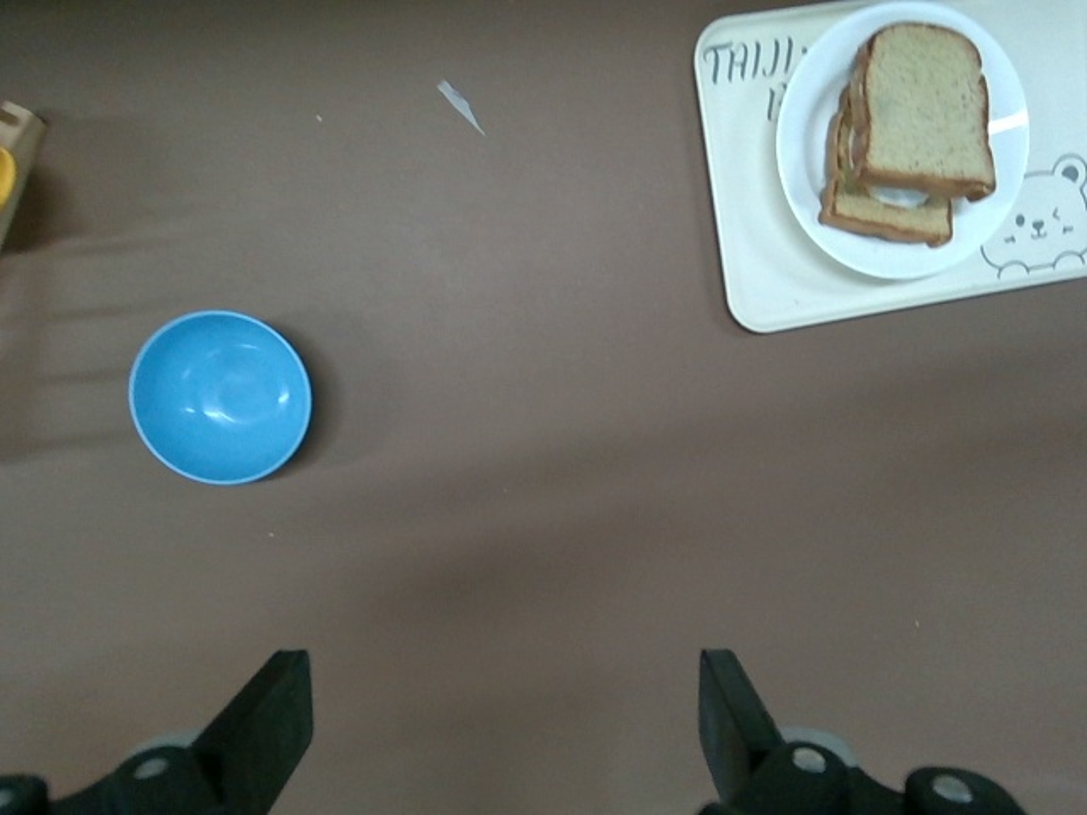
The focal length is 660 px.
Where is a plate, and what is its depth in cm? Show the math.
Location: (809, 102)
Edge pixels: (777, 140), (1028, 140)
Size in the image = 1028 - 777 = 251 px
Physical size ≈ 22.2 cm
Depth = focal length * physical size / size in the image = 660 * 22.2 / 251 = 58.4 cm
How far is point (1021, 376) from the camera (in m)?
0.616
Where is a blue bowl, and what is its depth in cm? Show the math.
Location: (221, 398)
Edge pixels: (155, 333), (284, 461)
Size in the image = sqrt((284 - 155)^2 + (461 - 333)^2) = 182 px
Physical size ≈ 13.6 cm
Depth = focal length * physical size / size in the image = 660 * 13.6 / 182 = 49.3 cm
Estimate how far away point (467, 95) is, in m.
0.551
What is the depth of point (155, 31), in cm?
52.4
